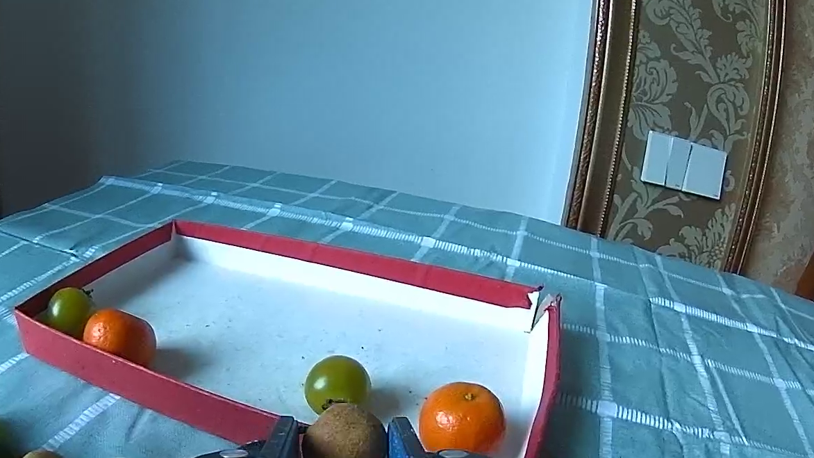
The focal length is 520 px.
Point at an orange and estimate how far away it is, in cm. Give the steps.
Position in the image: (460, 414)
Opposite edges: (419, 416), (504, 417)
Size in pixels = √((504 - 419)² + (417 - 416)²) = 85 px
Actual size ≈ 4.2 cm
Depth = focal length · actual size / size in pixels = 520 · 4.2 / 85 = 25.7 cm
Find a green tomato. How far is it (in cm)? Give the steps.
Position in the image: (337, 380)
Opposite edges: (304, 388), (368, 377)
Size in pixels = √((368 - 304)² + (388 - 377)²) = 65 px
Actual size ≈ 3.4 cm
Depth = focal length · actual size / size in pixels = 520 · 3.4 / 65 = 27.2 cm
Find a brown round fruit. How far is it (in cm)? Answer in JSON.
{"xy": [345, 443], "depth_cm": 13.8}
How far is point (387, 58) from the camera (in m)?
0.821
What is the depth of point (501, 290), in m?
0.368
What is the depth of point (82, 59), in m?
0.878
